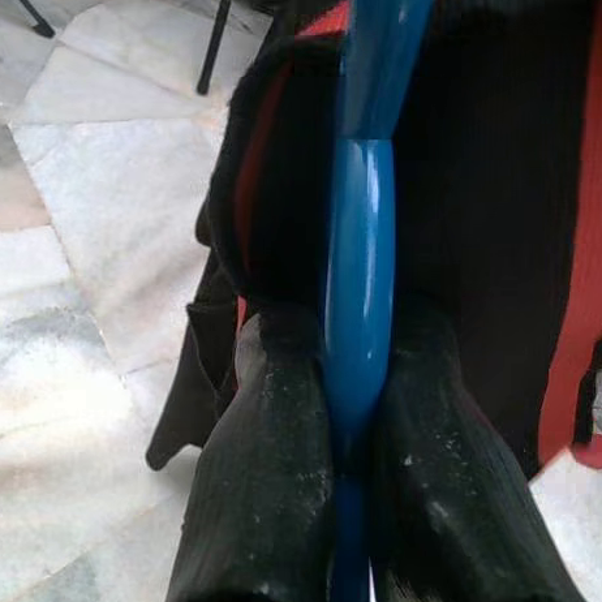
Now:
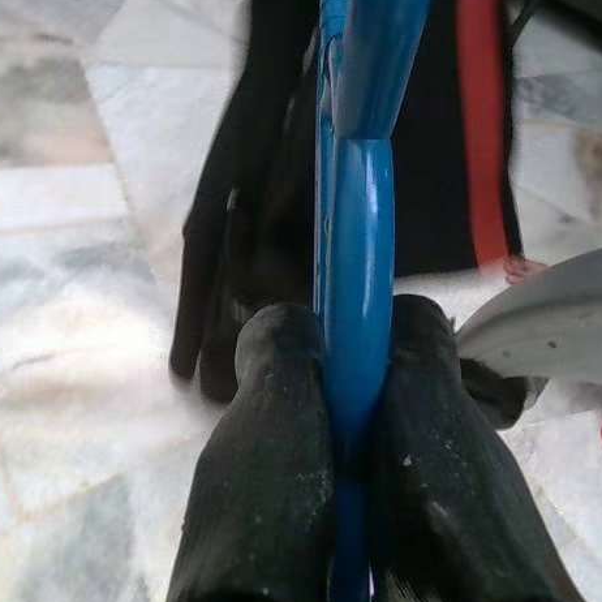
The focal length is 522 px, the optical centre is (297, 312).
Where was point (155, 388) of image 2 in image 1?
[115, 457]
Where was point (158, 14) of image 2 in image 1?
[85, 70]
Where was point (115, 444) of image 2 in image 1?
[76, 523]
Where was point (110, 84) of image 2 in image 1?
[40, 144]
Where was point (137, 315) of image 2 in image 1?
[88, 382]
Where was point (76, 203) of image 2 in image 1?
[14, 272]
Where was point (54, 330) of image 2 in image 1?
[0, 408]
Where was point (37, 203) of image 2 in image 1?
out of view
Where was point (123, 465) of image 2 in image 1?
[86, 544]
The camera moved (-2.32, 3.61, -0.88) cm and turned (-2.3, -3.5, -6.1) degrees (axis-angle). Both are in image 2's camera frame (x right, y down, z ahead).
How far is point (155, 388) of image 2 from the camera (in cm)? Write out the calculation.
Same point in image 1: (115, 457)
Lens distortion: small
Without the rotation = (115, 457) rotated by (2.3, 3.5, 6.1) degrees = (139, 414)
Disparity in y = 414 - 388 = 26 px
Pixels from centre = 414 - 312 = 102 px
Depth = (focal length × move down - pixels from centre × move ahead) / disparity = (522 × 3.61 - 102 × (-0.88)) / 26 = (1884.42 - (-89.76)) / 26 = 1974.18 / 26 = 75.9 cm
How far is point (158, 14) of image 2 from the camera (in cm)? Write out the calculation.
Same point in image 1: (85, 70)
Lens distortion: small
Without the rotation = (85, 70) rotated by (2.3, 3.5, 6.1) degrees = (145, 30)
Disparity in y = 30 - 14 = 16 px
Pixels from centre = 30 - 312 = -282 px
Depth = (focal length × move down - pixels from centre × move ahead) / disparity = (522 × 3.61 - (-282) × (-0.88)) / 16 = (1884.42 - 248.16) / 16 = 1636.26 / 16 = 102.3 cm
